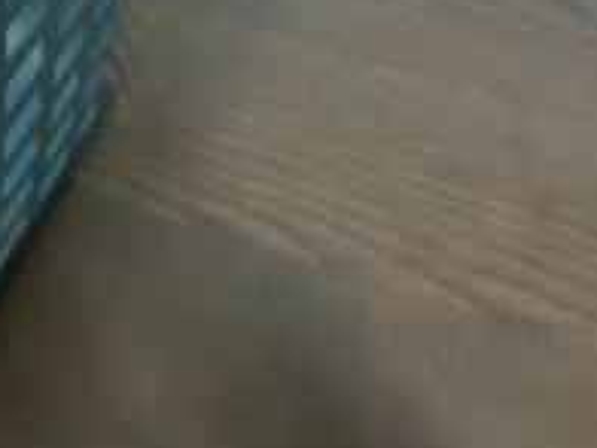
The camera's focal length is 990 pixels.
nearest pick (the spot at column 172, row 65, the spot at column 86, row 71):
the spot at column 86, row 71
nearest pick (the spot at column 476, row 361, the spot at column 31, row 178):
the spot at column 31, row 178
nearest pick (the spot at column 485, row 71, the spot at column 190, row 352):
the spot at column 190, row 352
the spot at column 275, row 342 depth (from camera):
16 inches
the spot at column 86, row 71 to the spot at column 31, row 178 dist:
2 inches
